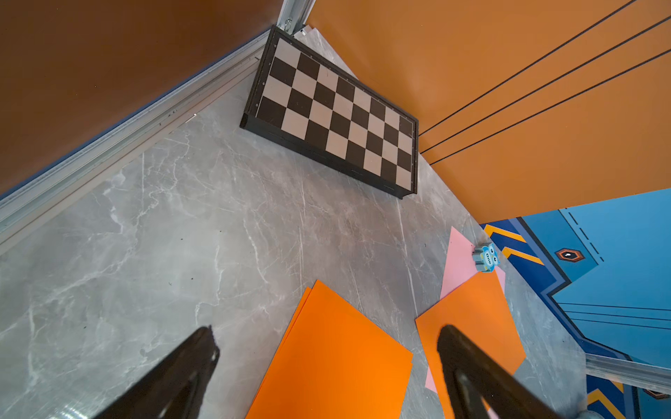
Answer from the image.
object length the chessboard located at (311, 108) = 0.308 metres
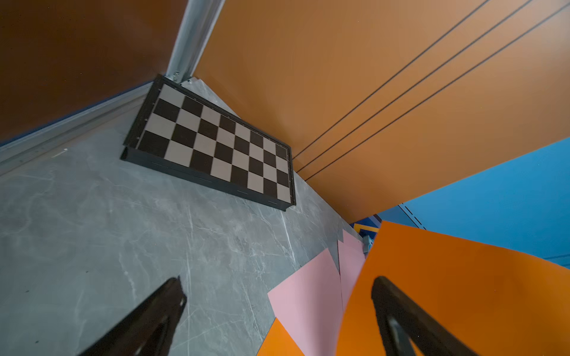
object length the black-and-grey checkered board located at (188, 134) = 0.278 metres
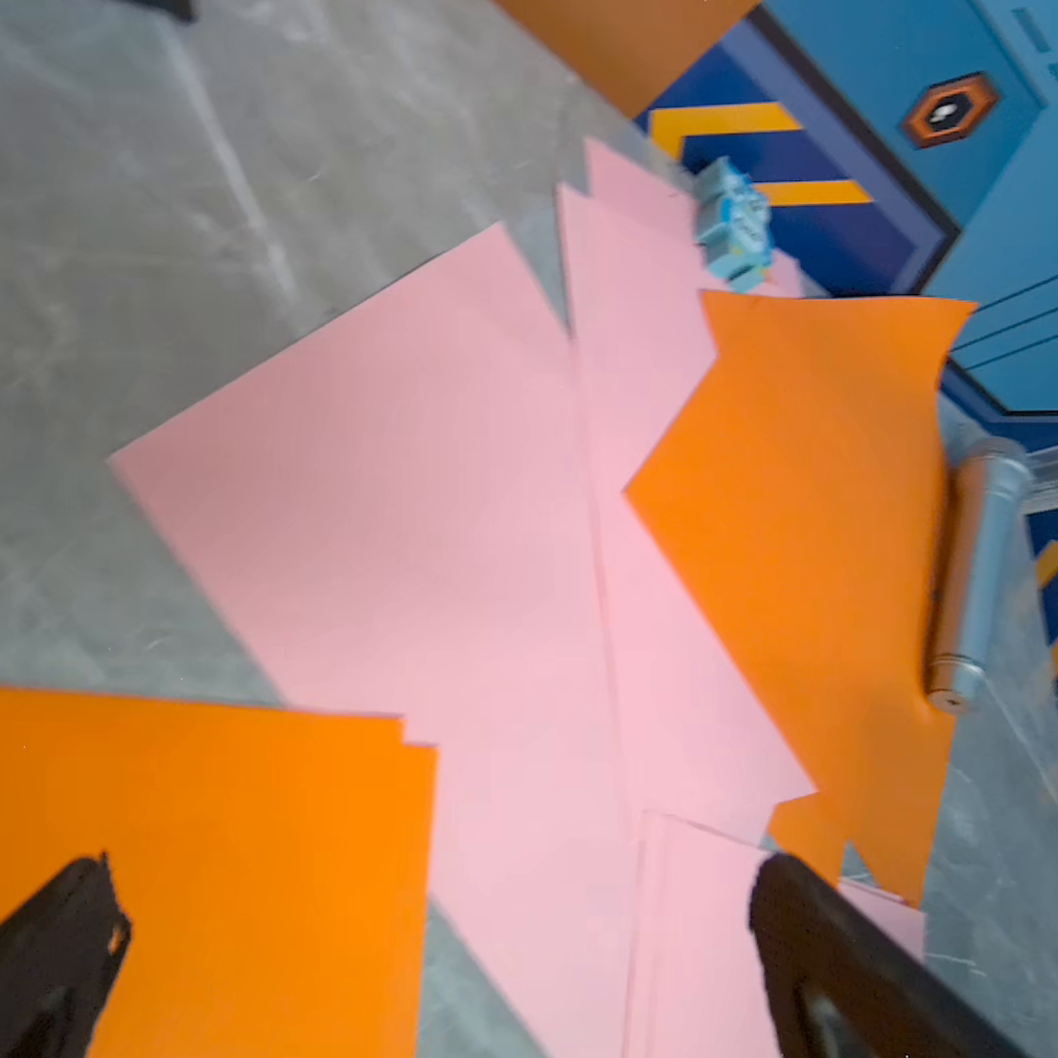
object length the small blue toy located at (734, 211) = 0.078 metres
